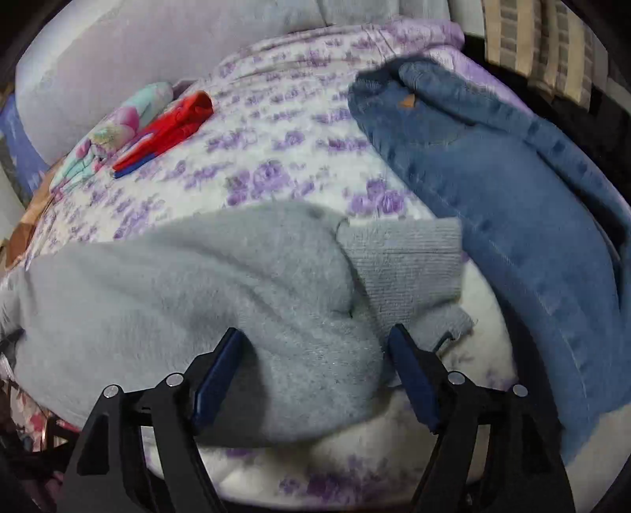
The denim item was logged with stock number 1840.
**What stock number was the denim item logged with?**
Stock number 1840

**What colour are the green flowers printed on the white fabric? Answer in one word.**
Purple

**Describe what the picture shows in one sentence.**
Black gripper jaws with blue tips are at a grey garment lying on a floral cloth, with denim and small folded fabrics nearby.

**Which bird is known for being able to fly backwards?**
The hummingbird

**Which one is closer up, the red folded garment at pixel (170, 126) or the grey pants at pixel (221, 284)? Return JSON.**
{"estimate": "grey pants"}

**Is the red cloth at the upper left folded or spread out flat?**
The red cloth is folded.

